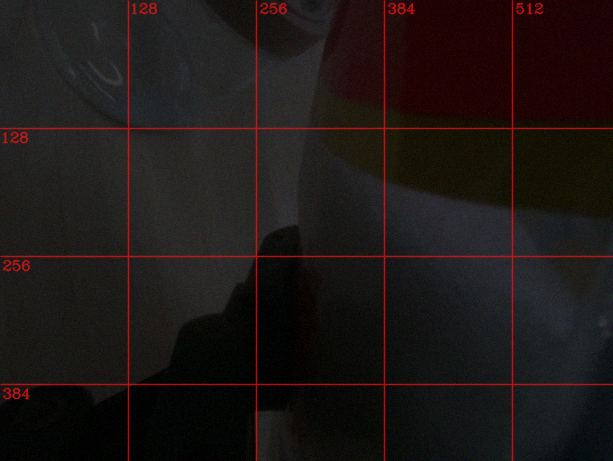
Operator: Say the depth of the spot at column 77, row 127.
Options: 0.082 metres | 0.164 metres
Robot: 0.164 metres
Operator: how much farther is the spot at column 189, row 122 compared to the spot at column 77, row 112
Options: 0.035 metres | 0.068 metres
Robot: 0.035 metres
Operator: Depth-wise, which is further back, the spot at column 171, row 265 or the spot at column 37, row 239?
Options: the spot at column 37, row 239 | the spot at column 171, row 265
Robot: the spot at column 171, row 265
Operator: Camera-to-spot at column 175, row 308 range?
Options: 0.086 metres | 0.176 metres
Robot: 0.176 metres
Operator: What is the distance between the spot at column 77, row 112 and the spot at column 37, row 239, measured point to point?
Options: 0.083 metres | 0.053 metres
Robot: 0.053 metres
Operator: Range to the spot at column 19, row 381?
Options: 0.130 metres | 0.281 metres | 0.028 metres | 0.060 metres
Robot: 0.130 metres
